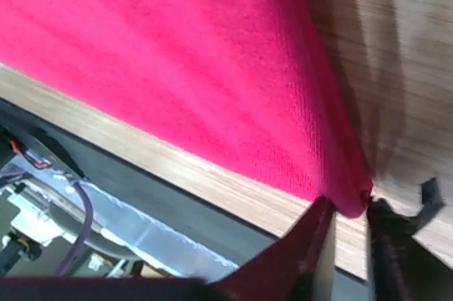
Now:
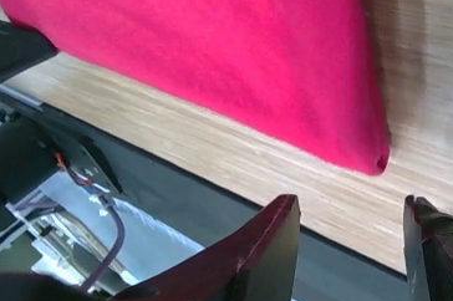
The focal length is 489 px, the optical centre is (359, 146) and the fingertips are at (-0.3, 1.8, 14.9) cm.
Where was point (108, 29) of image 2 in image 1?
[28, 40]
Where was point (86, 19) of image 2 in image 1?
[1, 27]
